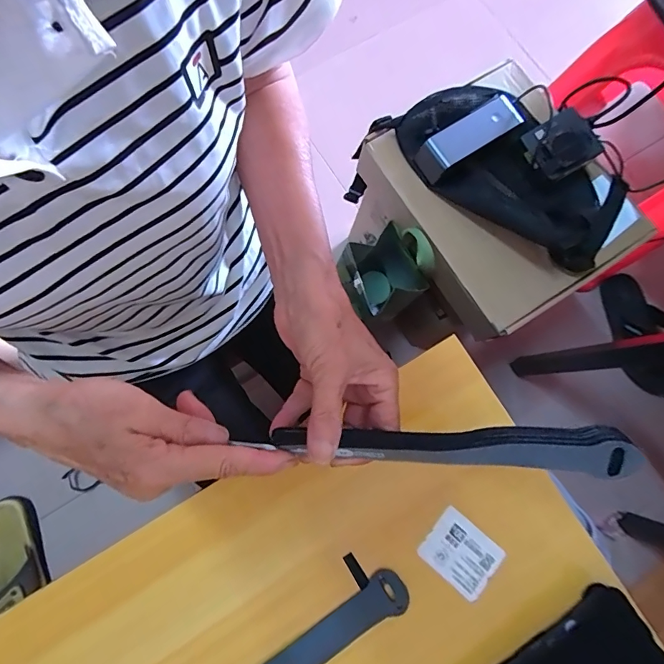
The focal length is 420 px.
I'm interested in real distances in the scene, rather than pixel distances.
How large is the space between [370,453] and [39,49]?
0.795 ft

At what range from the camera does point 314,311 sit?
0.842 feet

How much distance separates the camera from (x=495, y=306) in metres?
0.565

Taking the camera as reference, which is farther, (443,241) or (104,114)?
(443,241)

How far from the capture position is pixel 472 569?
0.378 metres

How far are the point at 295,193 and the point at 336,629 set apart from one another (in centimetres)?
34.4

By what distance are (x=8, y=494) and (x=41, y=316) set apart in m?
0.739

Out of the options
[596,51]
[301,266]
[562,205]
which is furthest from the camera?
[596,51]

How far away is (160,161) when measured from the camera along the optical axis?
0.696 ft

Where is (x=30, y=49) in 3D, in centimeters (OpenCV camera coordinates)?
(-10.0, -9.4, 12.5)

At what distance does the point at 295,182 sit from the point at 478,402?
263 millimetres

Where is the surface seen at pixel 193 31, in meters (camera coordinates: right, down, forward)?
(-0.065, -0.141, 0.183)

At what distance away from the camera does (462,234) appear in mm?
577

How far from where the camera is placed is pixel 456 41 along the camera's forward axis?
1.276 meters

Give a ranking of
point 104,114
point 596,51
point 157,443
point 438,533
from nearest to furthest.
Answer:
point 104,114 < point 157,443 < point 438,533 < point 596,51

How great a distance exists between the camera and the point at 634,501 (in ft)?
3.018

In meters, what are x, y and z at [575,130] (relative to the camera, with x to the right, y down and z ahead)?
(0.313, -0.264, 0.562)

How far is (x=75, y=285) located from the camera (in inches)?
9.36

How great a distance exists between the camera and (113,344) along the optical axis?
0.367 meters

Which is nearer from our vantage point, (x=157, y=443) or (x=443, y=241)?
(x=157, y=443)

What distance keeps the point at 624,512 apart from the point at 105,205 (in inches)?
41.81

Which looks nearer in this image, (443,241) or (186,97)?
(186,97)

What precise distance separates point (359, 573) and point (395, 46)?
1592 millimetres
